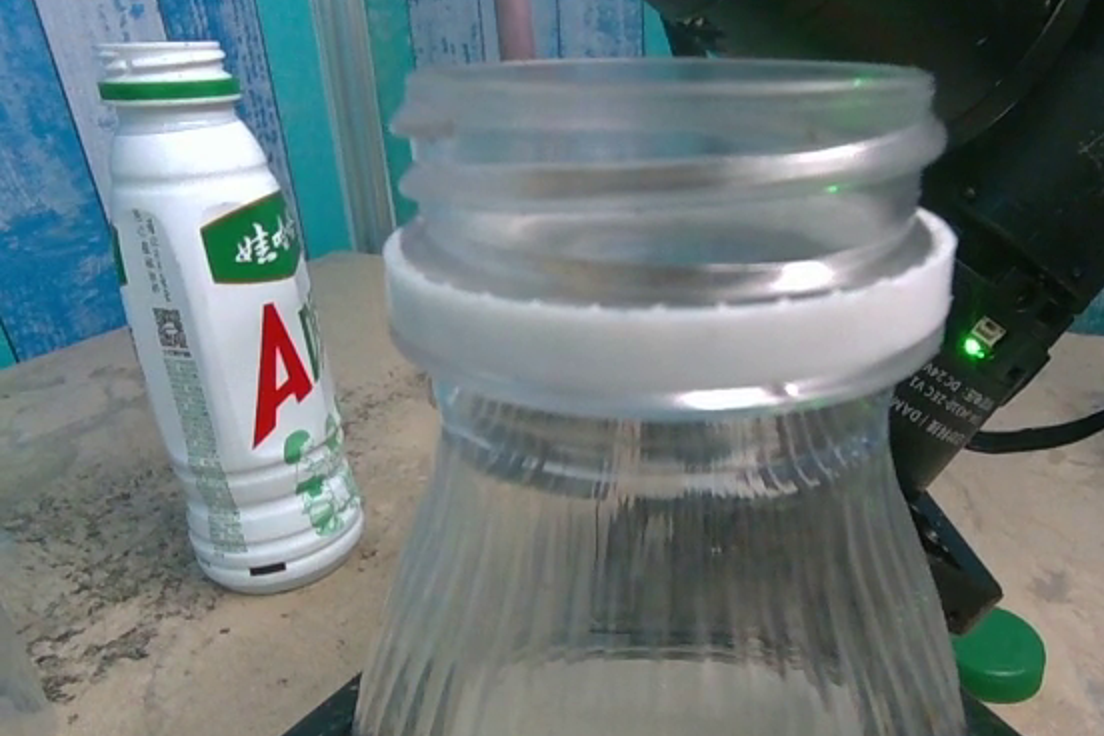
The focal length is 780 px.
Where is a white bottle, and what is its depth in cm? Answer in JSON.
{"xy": [215, 287], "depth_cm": 25.7}
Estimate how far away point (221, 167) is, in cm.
25.3
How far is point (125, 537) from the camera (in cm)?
34.7
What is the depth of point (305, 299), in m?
0.287
